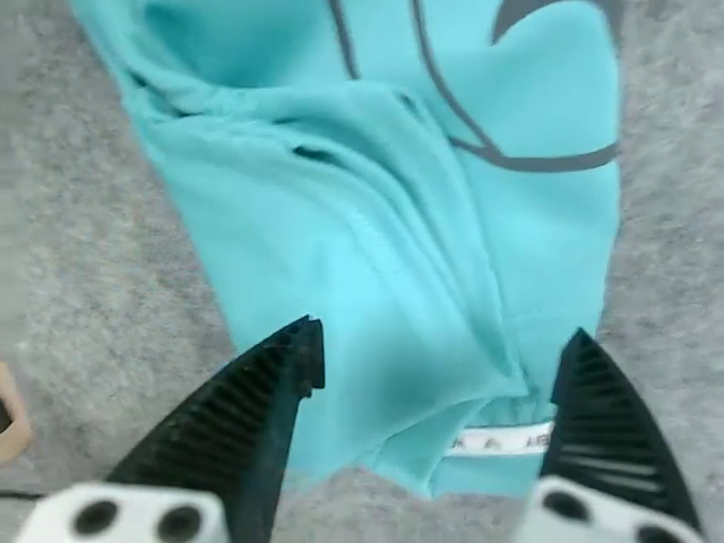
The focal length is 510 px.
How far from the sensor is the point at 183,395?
8.31 inches

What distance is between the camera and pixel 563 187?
0.149 meters

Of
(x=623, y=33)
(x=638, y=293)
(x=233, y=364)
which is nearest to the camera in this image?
(x=233, y=364)

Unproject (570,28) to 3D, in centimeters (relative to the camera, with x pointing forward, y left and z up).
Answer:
(13.1, -5.4, 6.0)

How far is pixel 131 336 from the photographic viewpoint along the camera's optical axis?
19.8 cm

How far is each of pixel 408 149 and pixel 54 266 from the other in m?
0.134

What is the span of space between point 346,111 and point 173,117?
0.048m

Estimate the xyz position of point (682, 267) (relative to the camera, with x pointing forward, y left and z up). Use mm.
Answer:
(170, -108, -1)

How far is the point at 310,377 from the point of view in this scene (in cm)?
12.5

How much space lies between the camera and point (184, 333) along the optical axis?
19.5 centimetres

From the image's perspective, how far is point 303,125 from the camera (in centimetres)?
14.2

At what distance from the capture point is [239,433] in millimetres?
93

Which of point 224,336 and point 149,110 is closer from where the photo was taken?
point 149,110

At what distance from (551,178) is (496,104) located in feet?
0.090

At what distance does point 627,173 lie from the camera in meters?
0.156

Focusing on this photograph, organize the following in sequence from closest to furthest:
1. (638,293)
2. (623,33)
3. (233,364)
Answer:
(233,364)
(623,33)
(638,293)

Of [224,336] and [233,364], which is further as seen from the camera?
[224,336]

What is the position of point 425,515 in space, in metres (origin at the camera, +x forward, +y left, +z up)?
(0.240, -0.033, -0.117)

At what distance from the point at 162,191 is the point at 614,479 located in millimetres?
145

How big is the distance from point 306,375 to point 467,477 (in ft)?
0.355

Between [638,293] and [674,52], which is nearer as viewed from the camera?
[674,52]

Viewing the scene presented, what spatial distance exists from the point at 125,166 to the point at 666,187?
168mm

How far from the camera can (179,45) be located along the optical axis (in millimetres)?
138
